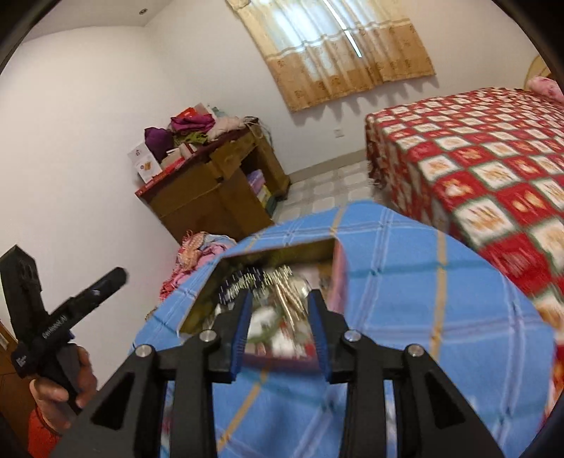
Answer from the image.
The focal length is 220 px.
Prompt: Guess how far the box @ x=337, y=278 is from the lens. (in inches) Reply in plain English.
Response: 7.9 inches from the camera.

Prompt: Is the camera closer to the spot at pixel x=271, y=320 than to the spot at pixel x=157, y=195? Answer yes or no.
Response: yes

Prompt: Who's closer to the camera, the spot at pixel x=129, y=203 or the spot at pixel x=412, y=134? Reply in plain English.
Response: Closer: the spot at pixel x=412, y=134

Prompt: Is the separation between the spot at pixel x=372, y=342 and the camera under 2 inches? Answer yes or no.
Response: no

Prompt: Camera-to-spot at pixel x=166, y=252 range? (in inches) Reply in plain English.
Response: Close to 54.1 inches.

